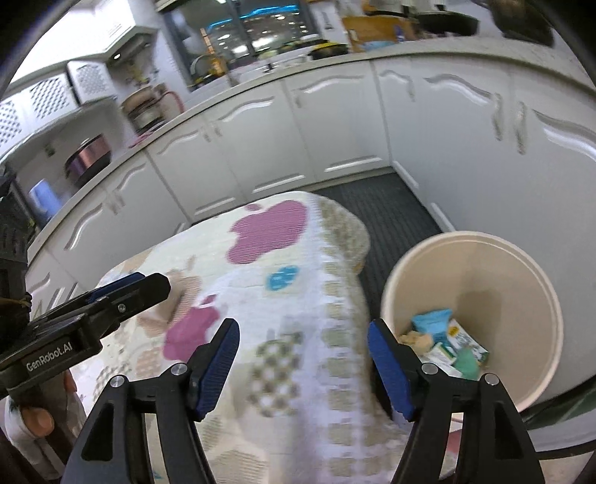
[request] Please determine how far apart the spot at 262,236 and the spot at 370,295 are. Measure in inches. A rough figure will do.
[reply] 23 inches
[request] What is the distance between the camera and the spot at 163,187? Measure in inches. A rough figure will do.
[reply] 49 inches
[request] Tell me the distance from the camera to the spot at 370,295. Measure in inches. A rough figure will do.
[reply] 31 inches
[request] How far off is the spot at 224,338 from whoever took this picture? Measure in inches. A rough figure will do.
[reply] 4 inches
